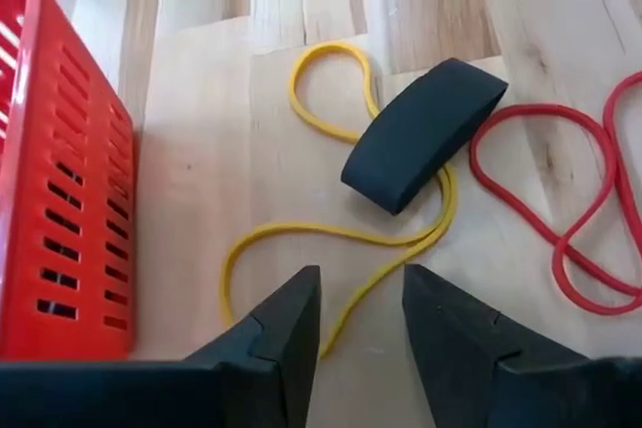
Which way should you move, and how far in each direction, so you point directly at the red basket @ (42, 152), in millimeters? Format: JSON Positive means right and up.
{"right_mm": -77, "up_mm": 39}
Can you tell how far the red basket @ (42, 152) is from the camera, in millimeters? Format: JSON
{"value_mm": 88}
